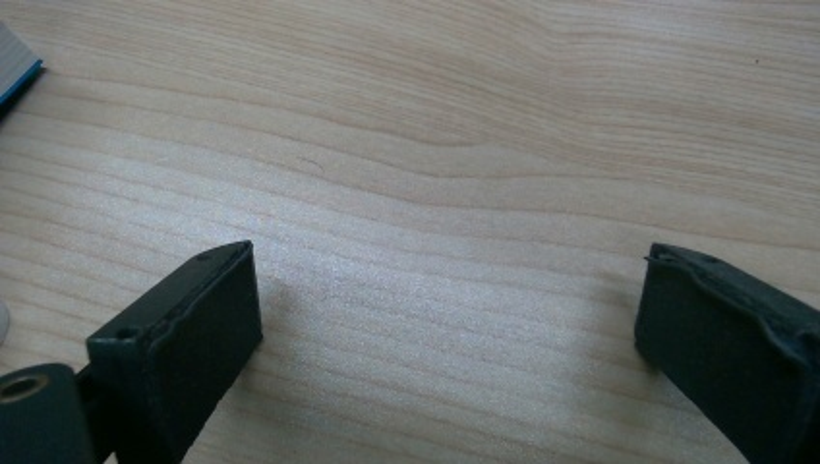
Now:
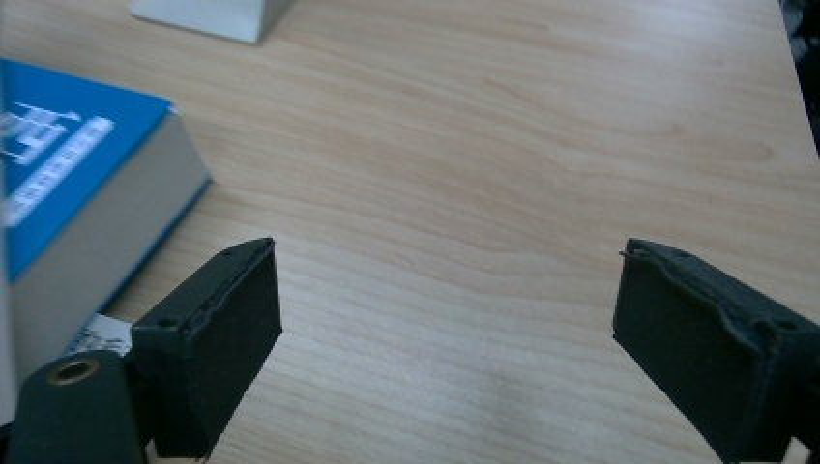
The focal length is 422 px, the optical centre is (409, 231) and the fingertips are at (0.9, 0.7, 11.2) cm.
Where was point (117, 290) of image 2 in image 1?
out of view
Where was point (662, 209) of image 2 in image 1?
[686, 79]
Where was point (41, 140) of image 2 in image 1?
out of view
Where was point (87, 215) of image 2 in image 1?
out of view
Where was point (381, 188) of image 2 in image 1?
[286, 68]
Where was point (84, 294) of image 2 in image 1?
out of view
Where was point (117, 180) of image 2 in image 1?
out of view
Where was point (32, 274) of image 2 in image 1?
out of view
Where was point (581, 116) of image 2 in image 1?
out of view
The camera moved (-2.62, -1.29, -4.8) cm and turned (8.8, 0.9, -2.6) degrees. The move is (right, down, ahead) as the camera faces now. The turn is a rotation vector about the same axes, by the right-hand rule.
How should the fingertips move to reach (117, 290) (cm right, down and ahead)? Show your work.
In image 1: out of view, so can't triangulate
Depth by eye ≈ 14.5 cm
Right of the camera ≈ -10.2 cm
Down from the camera ≈ 2.1 cm
Offset = (right, down, depth) - fingertips = (-10.2, 2.1, 14.5) - (0.9, 0.7, 11.2) = (-11.1, 1.4, 3.3) cm
Would the fingertips close on that exact spot? no
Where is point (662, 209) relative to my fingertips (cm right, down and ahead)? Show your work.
In image 1: (686, 79)
Lens distortion: small
Without the rotation = (686, 79) rotated by (-8.8, -0.9, 2.6) degrees = (671, 162)
Shift in y = 162 - 209 = -47 px
Pixels from centre = 162 - 231 = -69 px
Depth = (focal length · move down - pixels from centre · move ahead) / shift = (422 · (-1.29) - (-69) · (-4.8)) / (-47) = (-544.38 - 331.2) / (-47) = -875.58 / (-47) = 18.6 cm
Right of the camera ≈ 11.3 cm
Down from the camera ≈ -1.0 cm
Offset = (right, down, depth) - fingertips = (11.3, -1.0, 18.6) - (0.9, 0.7, 11.2) = (10.4, -1.7, 7.4) cm
Would the fingertips close on that exact spot? no
